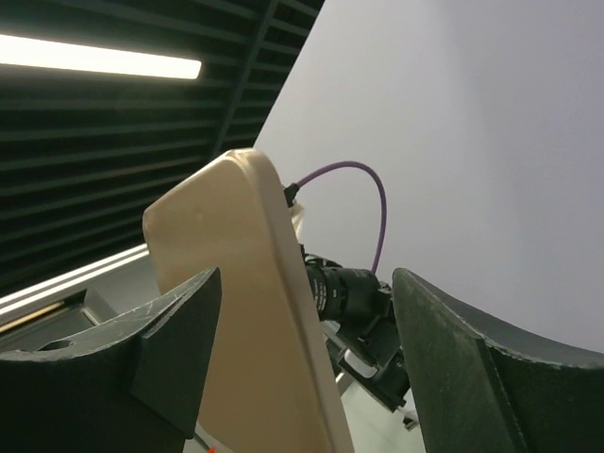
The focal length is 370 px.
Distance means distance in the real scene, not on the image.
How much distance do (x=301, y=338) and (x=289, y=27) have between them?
349.3 centimetres

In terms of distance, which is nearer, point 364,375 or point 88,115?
point 364,375

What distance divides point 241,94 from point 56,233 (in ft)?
6.519

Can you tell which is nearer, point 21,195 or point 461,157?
point 461,157

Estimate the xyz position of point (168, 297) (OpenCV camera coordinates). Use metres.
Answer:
(-0.041, 0.019, 0.109)

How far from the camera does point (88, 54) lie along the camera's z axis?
6.500 feet

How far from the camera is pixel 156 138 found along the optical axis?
3189 mm

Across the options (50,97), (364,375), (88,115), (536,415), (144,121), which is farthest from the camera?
(144,121)

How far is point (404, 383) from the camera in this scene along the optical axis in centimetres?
62.7

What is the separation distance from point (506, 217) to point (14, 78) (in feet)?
8.589

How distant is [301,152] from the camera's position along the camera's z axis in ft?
2.625

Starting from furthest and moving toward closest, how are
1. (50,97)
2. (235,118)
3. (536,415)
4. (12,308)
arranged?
1. (235,118)
2. (50,97)
3. (12,308)
4. (536,415)

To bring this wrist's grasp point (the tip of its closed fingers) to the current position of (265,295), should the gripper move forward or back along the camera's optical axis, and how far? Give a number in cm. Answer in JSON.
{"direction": "forward", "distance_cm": 5.4}

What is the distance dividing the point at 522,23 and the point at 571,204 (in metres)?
0.310

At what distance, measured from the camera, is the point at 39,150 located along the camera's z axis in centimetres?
250.3

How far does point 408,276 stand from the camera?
13.1cm

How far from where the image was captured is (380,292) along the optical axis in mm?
412

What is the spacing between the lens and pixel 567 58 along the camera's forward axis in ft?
1.900

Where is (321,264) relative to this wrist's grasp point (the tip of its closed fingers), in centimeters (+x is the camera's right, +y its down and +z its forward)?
(1.5, 2.0, 28.3)

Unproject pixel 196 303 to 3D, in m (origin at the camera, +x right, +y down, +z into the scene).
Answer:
(-0.036, 0.023, 0.119)

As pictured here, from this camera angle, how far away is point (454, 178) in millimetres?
691

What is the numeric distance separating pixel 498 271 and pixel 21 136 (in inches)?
109.67

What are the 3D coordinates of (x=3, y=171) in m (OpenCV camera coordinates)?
(-2.005, -0.399, 2.401)

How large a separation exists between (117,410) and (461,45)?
722 millimetres

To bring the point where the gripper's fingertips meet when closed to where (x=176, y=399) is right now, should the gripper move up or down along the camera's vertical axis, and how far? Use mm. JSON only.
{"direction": "down", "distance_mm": 28}

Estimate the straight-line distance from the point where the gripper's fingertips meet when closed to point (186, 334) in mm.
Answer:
55
